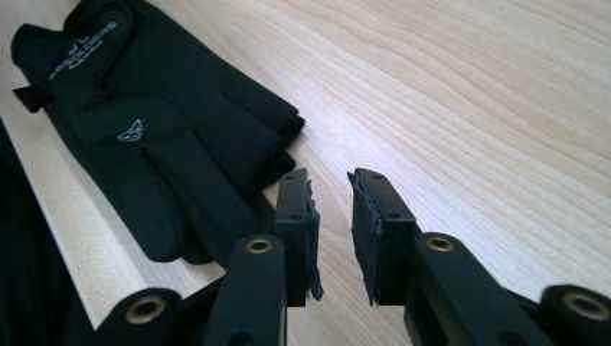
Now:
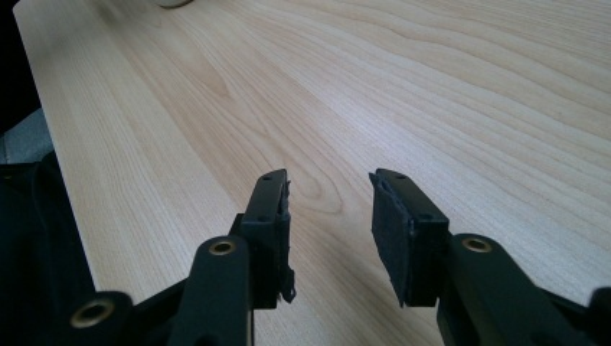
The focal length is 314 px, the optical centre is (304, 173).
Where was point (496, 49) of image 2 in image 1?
[431, 60]
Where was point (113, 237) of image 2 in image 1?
[78, 201]
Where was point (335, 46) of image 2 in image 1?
[299, 40]
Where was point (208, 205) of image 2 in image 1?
hidden
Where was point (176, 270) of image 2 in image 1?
hidden
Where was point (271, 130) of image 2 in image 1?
hidden
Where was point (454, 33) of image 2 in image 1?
[400, 42]
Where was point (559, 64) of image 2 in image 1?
[475, 78]
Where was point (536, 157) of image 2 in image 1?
[452, 150]
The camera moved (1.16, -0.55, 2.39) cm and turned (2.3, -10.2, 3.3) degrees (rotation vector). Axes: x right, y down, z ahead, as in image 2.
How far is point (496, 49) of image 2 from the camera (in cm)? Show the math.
Same point in image 1: (431, 60)
Lens distortion: small
With the camera's turn undone = (431, 60) rotated by (-2.3, 10.2, -3.3) degrees = (492, 55)
Shift in y = 55 − 49 = 6 px, too small to triangulate
Estimated depth ≈ 17.4 cm
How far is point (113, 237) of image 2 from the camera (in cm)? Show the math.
Same point in image 1: (78, 201)
Lens distortion: small
With the camera's turn undone = (78, 201) rotated by (-2.3, 10.2, -3.3) degrees = (155, 221)
Shift in x = 155 − 113 = 42 px
Pixels from centre = 155 − 304 = -149 px
Depth = (focal length × move right − pixels from centre × move ahead) / shift = (314 × 1.16 − (-149) × 2.39) / 42 = (364.24 − (-356.11)) / 42 = 720.35 / 42 = 17.2 cm
